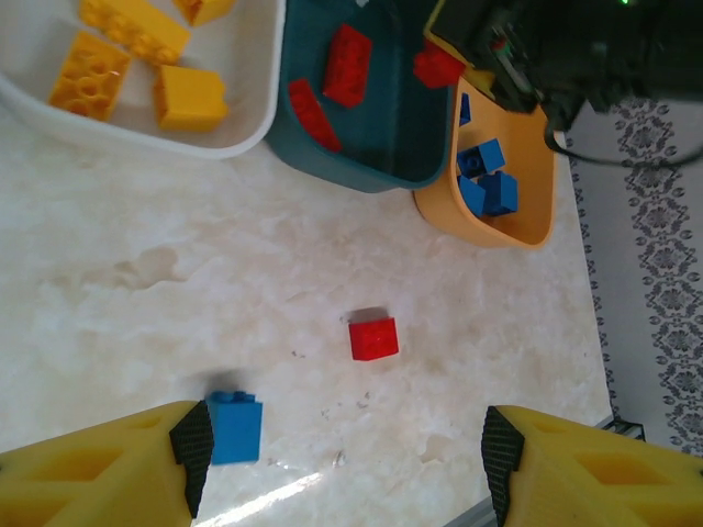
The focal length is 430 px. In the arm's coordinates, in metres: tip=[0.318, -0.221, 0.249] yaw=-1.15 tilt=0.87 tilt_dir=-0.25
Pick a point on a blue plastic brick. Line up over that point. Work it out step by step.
Blue plastic brick: at (235, 412)
Spot straight below the gripper: (134, 371)
Gap right in the image ≈ 0.058 m
Gap up in the image ≈ -0.026 m
Image right, in the arm's axes = (cos(yaw), sin(yaw)) = (cos(-1.15), sin(-1.15)) = (0.408, -0.913)
Image up, in the arm's axes = (-sin(yaw), cos(yaw)) = (0.913, 0.408)
Move = gap right · image right + gap up · image up = 0.058 · (0.408, -0.913) + (-0.026) · (0.913, 0.408) = (0.000, -0.064) m
Goal = tip + move = (0.318, -0.221) + (0.000, -0.064) = (0.318, -0.285) m
Length of the move = √(0.000² + (-0.064)²) = 0.064 m
Lined up already (within 0.02 m)? 0.064 ≥ 0.02, so no
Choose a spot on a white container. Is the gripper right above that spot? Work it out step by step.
White container: at (240, 44)
Spot straight below the gripper: (134, 371)
Gap right in the image ≈ 0.050 m
Gap up in the image ≈ 0.249 m
Image right, in the arm's axes = (cos(yaw), sin(yaw)) = (cos(-1.15), sin(-1.15)) = (0.408, -0.913)
Image up, in the arm's axes = (-sin(yaw), cos(yaw)) = (0.913, 0.408)
Move = gap right · image right + gap up · image up = 0.050 · (0.408, -0.913) + 0.249 · (0.913, 0.408) = (0.248, 0.056) m
Goal = tip + move = (0.318, -0.221) + (0.248, 0.056) = (0.566, -0.165) m
Length of the move = √(0.248² + 0.056²) = 0.254 m
Lined up (within 0.02 m)? 0.254 ≥ 0.02, so no
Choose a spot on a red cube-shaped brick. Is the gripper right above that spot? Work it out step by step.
Red cube-shaped brick: at (375, 339)
Spot straight below the gripper: (134, 371)
Gap right in the image ≈ 0.184 m
Gap up in the image ≈ 0.024 m
Image right, in the arm's axes = (cos(yaw), sin(yaw)) = (cos(-1.15), sin(-1.15)) = (0.408, -0.913)
Image up, in the arm's axes = (-sin(yaw), cos(yaw)) = (0.913, 0.408)
Move = gap right · image right + gap up · image up = 0.184 · (0.408, -0.913) + 0.024 · (0.913, 0.408) = (0.097, -0.158) m
Goal = tip + move = (0.318, -0.221) + (0.097, -0.158) = (0.415, -0.379) m
Length of the move = √(0.097² + (-0.158)²) = 0.185 m
Lined up (within 0.02 m)? 0.185 ≥ 0.02, so no
